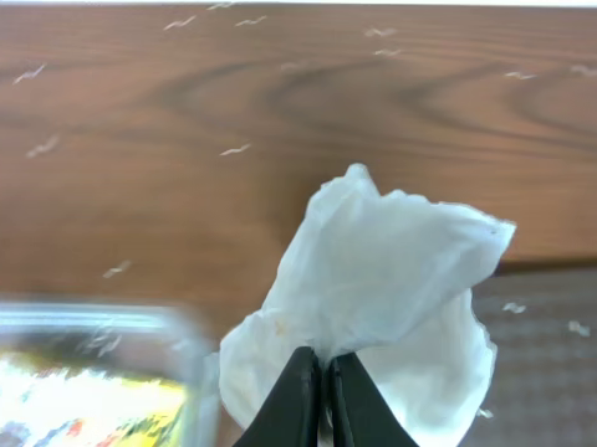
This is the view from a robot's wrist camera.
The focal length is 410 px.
How far away does the spot at 62,308 sit from the point where this was shot?

The depth is 28.9 centimeters.

Depth estimate for the spot at 429,180, please.

It's roughly 30.9 centimeters from the lens.

Tell me which of the spot at 106,306 and the spot at 139,101 sits nearer to the lens.

The spot at 106,306.

How much is the distance from the spot at 429,180 to the spot at 389,77?

Somewhere around 9.7 centimeters.

Could you estimate how far the spot at 578,137 is from the camera?

That's 31.4 centimeters.

What distance is the spot at 389,77 from the camera at?

Its depth is about 33.6 centimeters.

How much is the distance from the spot at 270,24 to the spot at 62,308?

approx 28.1 centimeters

